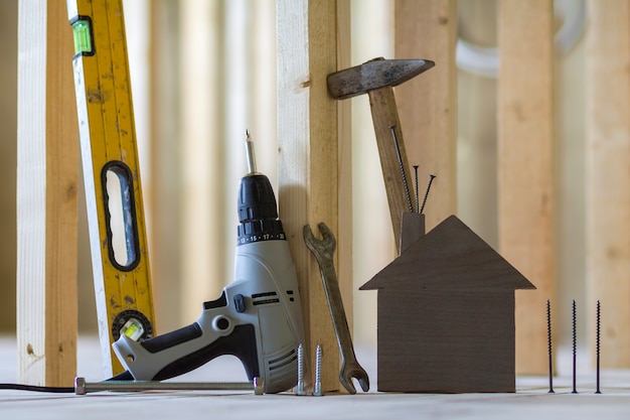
Input: How far into the scene is the wooden house shape at [446, 314], counting from the camera?
Options: 1.0 m | 0.7 m | 2.1 m | 1.4 m
Output: 1.4 m
Input: Report the point-to-point distance between pixel [199, 338] and the wooden house shape at [446, 314].
Options: 0.4 m | 0.2 m | 0.3 m
Output: 0.3 m
Input: Judge whether pixel [71, 159] lies more than 3 m away from the camera.
Options: No | Yes
Output: No
Input: From this vantage point, how far off is the combination wrench at [335, 308]?
Options: 1.5 m | 0.7 m
Output: 1.5 m
Input: What's the camera's distance to the screw at [165, 385]?
Options: 1.5 m | 6.8 m | 14.7 m | 3.1 m
Output: 1.5 m
